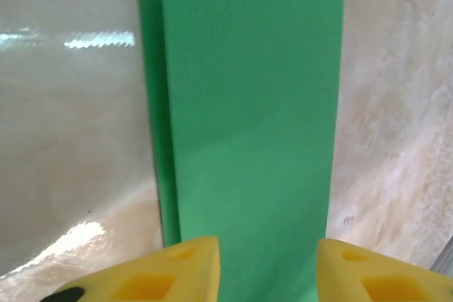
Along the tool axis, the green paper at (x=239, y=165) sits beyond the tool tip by 3.6 cm.
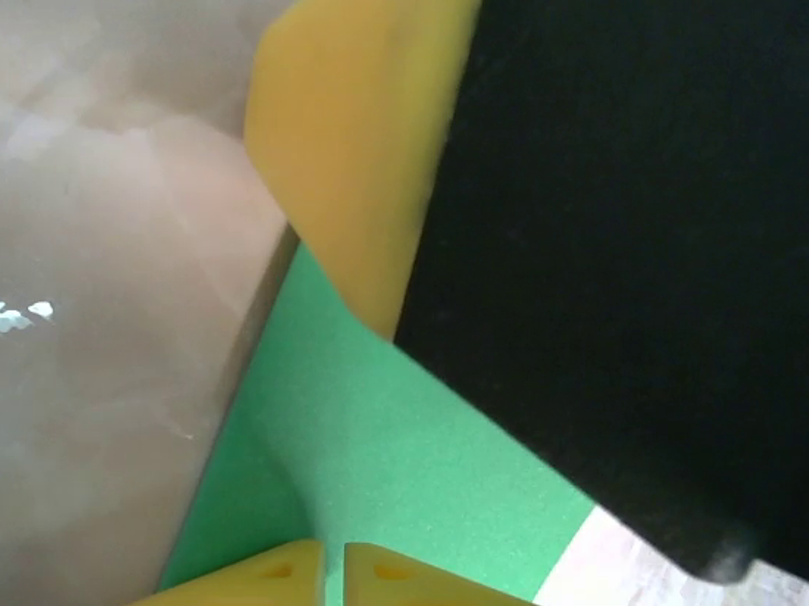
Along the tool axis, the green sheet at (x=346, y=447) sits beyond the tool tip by 1.3 cm.
